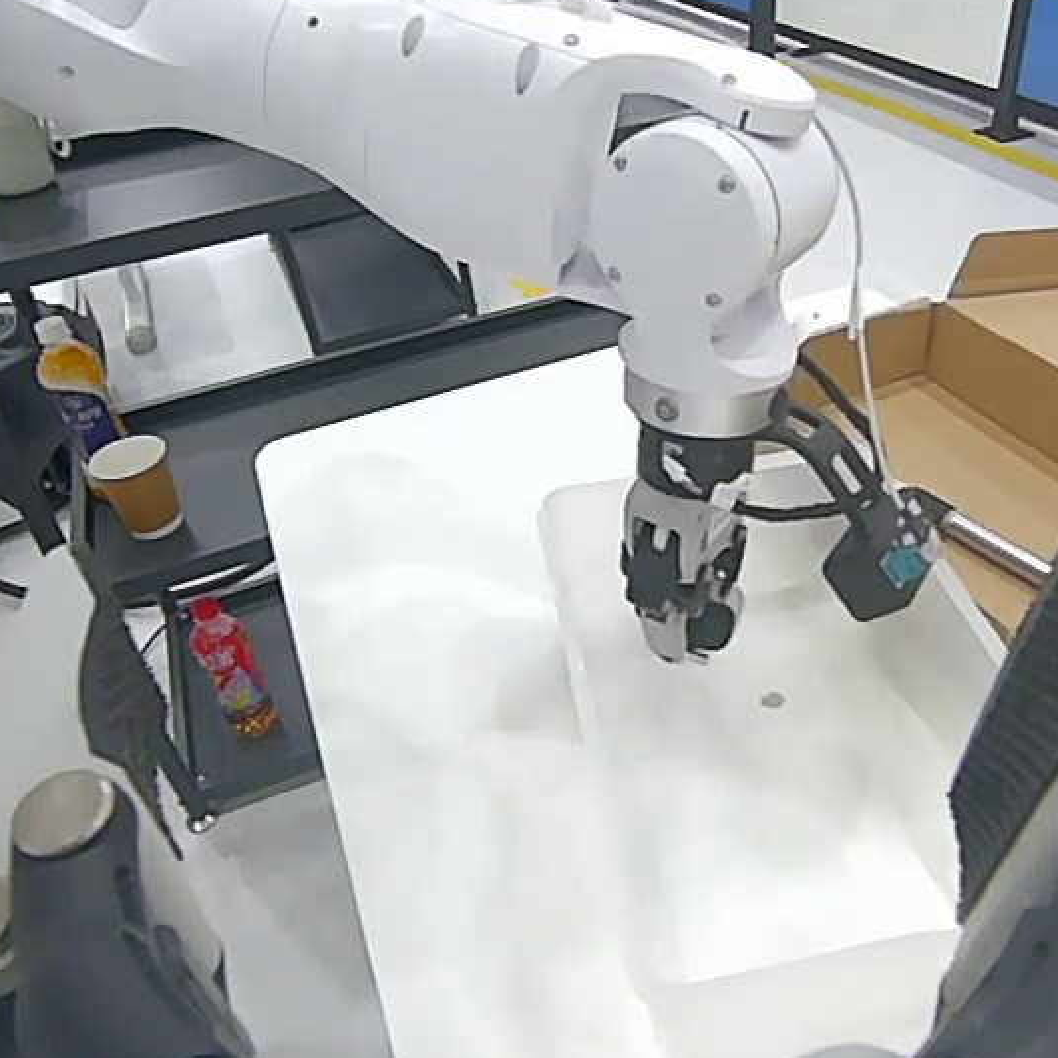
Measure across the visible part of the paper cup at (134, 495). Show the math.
Real size ≈ 11.7 cm
Endpoints: (121, 438), (144, 537)
Size in the image = √((144 − 121)² + (537 − 438)²) = 102 px
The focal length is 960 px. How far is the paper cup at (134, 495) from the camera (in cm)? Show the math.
Distance = focal length × real size ÷ size in the image = 960 × 11.7 ÷ 102 = 110.1 cm
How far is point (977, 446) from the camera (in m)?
0.670
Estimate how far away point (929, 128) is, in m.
3.113
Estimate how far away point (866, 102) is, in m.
3.374
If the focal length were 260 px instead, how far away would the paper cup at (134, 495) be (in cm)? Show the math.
Distance = focal length × real size ÷ size in the image = 260 × 11.7 ÷ 102 = 29.8 cm
